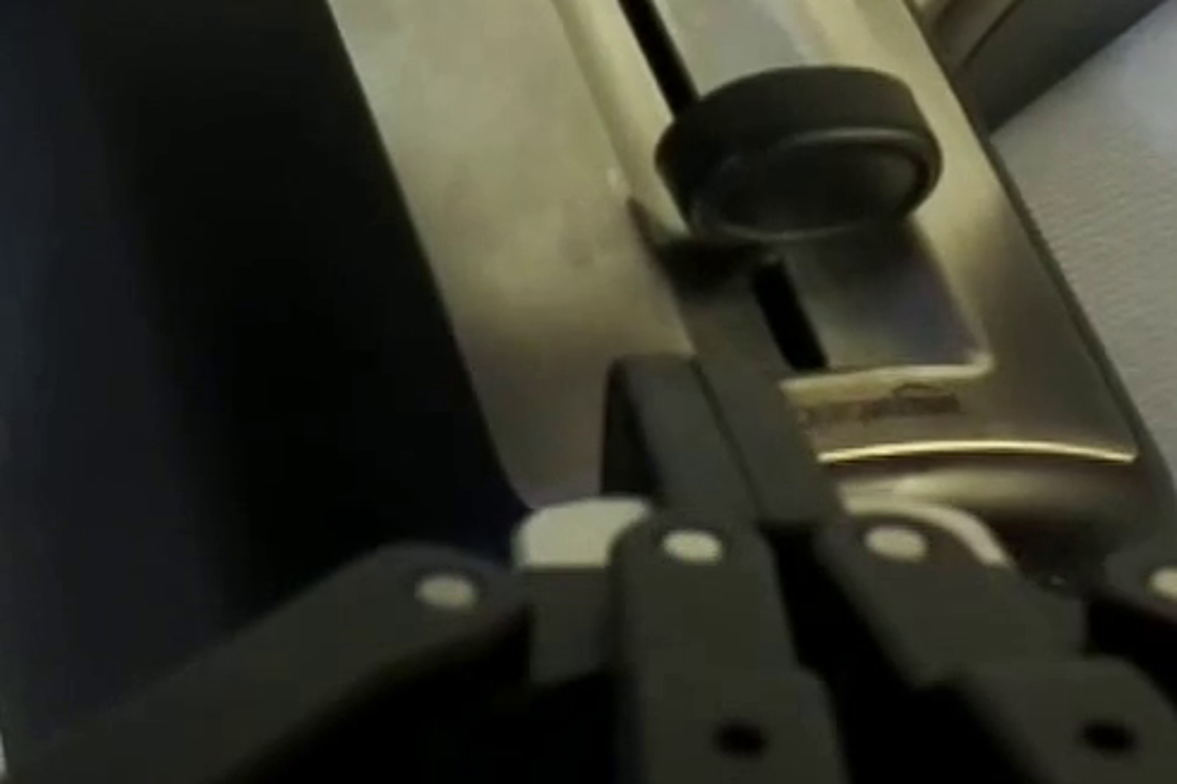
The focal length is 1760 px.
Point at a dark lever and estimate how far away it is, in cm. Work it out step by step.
Position in the image: (804, 149)
Endpoints: (668, 180), (928, 128)
Span in the image = √((928 - 668)² + (180 - 128)²) = 265 px
Real span ≈ 3.2 cm
Depth = focal length × real span / span in the image = 1760 × 3.2 / 265 = 21.3 cm
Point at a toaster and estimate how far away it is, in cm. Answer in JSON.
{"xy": [188, 176], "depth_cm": 24.0}
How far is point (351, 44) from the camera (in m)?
0.232
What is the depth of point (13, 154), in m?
0.305
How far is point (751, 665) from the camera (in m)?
0.108
